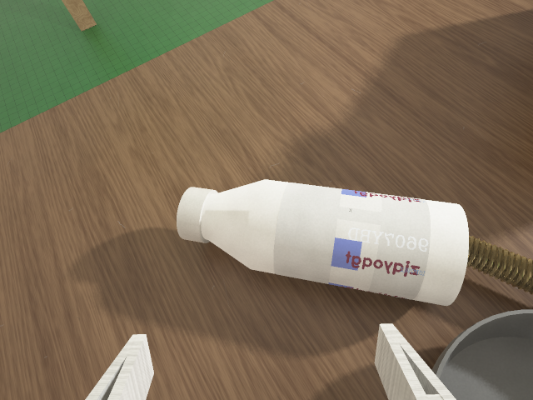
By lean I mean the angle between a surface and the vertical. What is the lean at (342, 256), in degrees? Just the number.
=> 46
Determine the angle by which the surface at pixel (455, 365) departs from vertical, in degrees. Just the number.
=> 90
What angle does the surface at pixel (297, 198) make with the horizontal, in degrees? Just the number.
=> 14
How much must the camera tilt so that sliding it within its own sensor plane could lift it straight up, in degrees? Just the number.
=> 59
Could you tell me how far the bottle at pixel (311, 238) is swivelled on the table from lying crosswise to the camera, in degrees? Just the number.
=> 13
